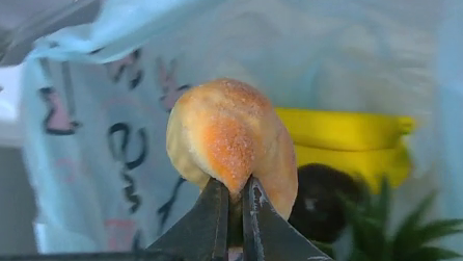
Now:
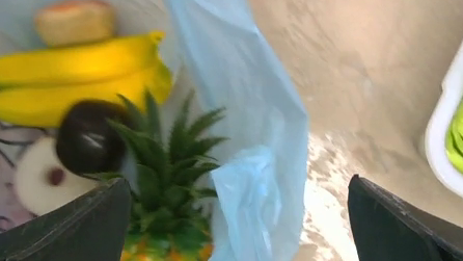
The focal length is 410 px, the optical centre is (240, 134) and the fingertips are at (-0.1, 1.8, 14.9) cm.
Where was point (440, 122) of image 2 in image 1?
out of view
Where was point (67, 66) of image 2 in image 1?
[306, 128]
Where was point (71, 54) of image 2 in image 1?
[312, 118]
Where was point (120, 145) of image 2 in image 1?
[341, 218]
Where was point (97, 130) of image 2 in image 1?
[320, 197]
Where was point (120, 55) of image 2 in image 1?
[362, 131]
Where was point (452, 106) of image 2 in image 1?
out of view
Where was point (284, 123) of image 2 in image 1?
out of view
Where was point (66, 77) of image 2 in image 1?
[304, 138]
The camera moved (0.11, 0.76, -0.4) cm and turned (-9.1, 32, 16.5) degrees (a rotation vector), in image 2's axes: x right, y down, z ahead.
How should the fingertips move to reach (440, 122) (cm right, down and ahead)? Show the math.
Same point in image 1: out of view, so can't triangulate
Depth ~ 28.6 cm
Right of the camera ~ 14.1 cm
Down from the camera ~ -0.8 cm
Offset = (right, down, depth) - fingertips = (14.1, -0.8, 28.6) - (-0.1, 1.8, 14.9) = (14.2, -2.6, 13.7) cm
Between the fingers? no
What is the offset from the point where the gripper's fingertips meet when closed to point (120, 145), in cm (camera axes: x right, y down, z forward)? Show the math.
Same point in image 1: (341, 218)
Lens distortion: small
With the camera's turn undone = (341, 218) rotated by (9.1, -32, -16.5) degrees = (119, 153)
Parallax in y = 153 - 145 = 8 px, too small to triangulate
Depth ~ 29.8 cm
Right of the camera = (x - centre x) * depth / focal length = (120 - 240) * 29.8 / 410 = -8.7 cm
Down from the camera = (y - centre y) * depth / focal length = (145 - 134) * 29.8 / 410 = 0.8 cm
Offset = (right, down, depth) - fingertips = (-8.7, 0.8, 29.8) - (-0.1, 1.8, 14.9) = (-8.6, -1.0, 14.9) cm
Between the fingers? no
